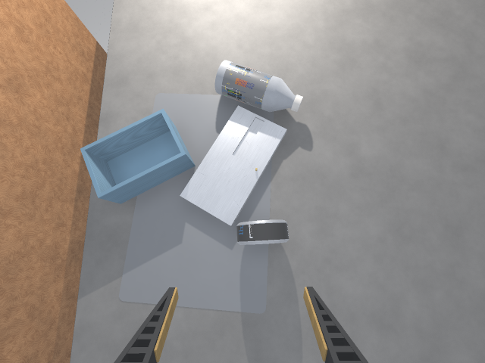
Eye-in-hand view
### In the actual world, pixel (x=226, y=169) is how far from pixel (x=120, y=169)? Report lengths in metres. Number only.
0.221

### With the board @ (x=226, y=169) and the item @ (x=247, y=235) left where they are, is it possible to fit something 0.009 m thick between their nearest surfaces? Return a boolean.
true

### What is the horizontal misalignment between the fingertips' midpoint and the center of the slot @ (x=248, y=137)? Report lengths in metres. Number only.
0.222

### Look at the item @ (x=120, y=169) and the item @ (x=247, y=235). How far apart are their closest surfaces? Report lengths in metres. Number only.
0.149

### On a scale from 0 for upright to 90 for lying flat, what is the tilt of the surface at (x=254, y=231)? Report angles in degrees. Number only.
71

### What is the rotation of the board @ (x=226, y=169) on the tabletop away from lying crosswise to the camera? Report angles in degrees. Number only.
60

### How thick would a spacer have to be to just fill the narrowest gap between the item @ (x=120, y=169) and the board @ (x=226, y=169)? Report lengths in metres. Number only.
0.013

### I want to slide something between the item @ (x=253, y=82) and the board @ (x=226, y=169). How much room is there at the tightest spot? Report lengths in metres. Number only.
0.009

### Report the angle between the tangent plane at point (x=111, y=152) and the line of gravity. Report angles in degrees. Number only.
0

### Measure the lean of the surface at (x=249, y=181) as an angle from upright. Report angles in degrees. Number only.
90

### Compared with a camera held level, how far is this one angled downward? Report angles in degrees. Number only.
76

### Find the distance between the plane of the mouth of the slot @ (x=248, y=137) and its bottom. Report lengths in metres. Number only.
0.004

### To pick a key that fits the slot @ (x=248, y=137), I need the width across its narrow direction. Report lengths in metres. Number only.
0.020

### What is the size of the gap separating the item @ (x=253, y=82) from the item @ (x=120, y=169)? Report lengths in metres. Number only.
0.108

